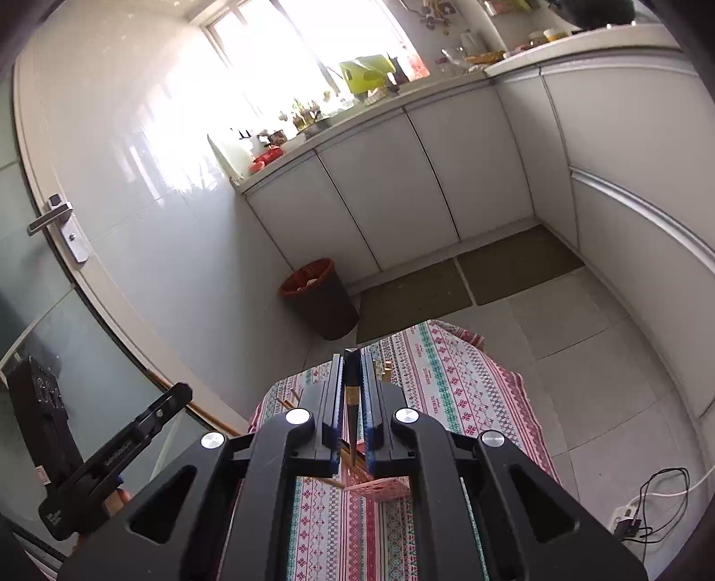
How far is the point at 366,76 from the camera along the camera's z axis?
39.27 inches

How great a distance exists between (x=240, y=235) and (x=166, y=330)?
1.824 feet

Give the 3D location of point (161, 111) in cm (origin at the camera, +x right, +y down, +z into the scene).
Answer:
(-76.6, -73.5, 70.9)

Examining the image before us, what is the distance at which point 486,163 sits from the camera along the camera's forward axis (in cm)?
94.4

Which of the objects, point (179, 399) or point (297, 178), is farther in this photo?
point (297, 178)

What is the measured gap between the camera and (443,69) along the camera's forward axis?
1.075 m

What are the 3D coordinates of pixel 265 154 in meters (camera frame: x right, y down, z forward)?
(-0.423, -0.681, 1.158)

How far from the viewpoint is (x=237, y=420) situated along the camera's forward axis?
2.005 ft

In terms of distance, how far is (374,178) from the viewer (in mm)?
1048

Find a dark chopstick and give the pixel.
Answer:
(352, 402)

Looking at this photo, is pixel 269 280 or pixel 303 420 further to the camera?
pixel 269 280

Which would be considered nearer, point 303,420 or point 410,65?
point 303,420

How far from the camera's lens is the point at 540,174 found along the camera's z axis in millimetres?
799

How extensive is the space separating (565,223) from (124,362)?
1356 mm

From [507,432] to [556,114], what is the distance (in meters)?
0.813

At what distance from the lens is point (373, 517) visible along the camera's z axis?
0.325m

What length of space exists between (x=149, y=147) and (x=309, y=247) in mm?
842

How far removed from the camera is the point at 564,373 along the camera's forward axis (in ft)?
1.825
